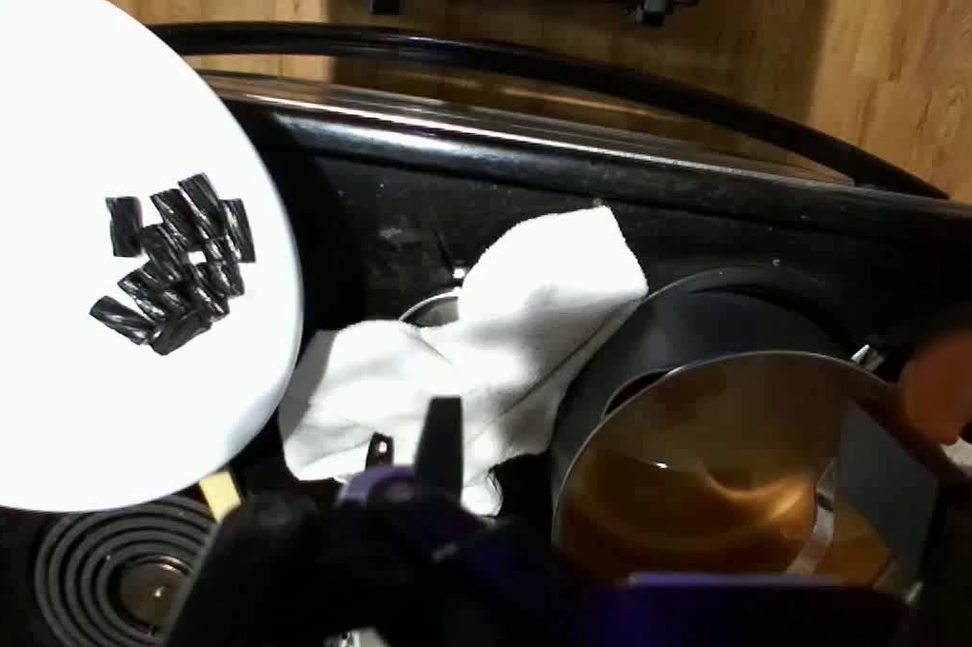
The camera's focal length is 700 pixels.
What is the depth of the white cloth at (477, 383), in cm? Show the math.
Actual size ≈ 27.4 cm
Edge pixels: (302, 479), (645, 293)
Apparent size = √((645 - 302)² + (479 - 293)²) = 390 px
Depth = focal length · actual size / apparent size = 700 · 27.4 / 390 = 49.2 cm
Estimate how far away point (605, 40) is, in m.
1.298
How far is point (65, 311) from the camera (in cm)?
46.3
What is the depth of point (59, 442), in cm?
39.5
